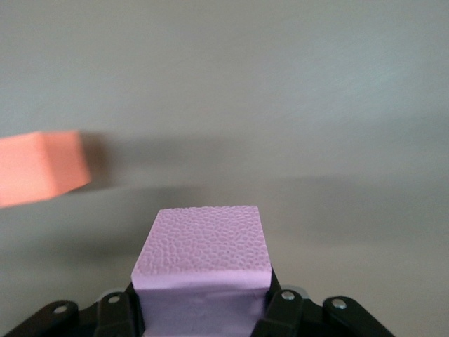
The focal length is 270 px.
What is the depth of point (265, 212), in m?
0.307
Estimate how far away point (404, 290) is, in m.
0.315
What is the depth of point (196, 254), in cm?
12.6
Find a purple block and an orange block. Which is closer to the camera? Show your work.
Purple block: at (201, 274), depth ≈ 11.5 cm
Orange block: at (43, 164), depth ≈ 24.9 cm
Depths: 11.5 < 24.9
Closer: purple block
